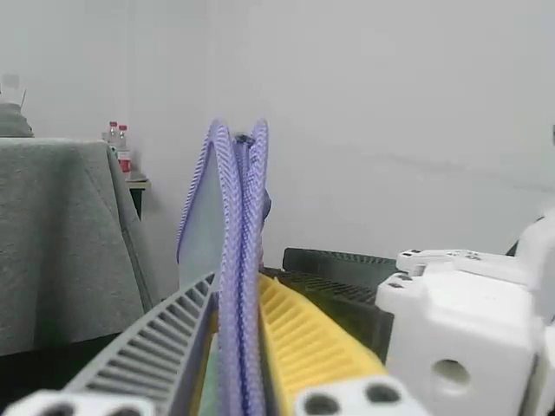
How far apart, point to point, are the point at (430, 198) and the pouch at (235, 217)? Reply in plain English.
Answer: In the real scene, the point at (430, 198) and the pouch at (235, 217) are separated by 79.6 cm, point to point.
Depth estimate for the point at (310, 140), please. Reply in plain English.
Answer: Measured from the camera, the point at (310, 140) is 114.7 cm away.
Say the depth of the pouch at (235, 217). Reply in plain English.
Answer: The pouch at (235, 217) appears at a camera distance of 11.8 cm.
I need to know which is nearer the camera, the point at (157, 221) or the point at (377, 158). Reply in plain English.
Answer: Between the point at (157, 221) and the point at (377, 158), the one that comes first in depth is the point at (377, 158).
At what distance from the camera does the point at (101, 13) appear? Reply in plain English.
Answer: From the lens, the point at (101, 13) is about 185.9 cm away.
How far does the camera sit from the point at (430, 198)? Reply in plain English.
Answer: In this image, the depth of the point at (430, 198) is roughly 83.1 cm.
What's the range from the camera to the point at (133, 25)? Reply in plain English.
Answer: Measured from the camera, the point at (133, 25) is 191.0 cm away.
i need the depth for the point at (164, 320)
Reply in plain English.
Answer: The distance between the camera and the point at (164, 320) comes out to 10.3 cm.
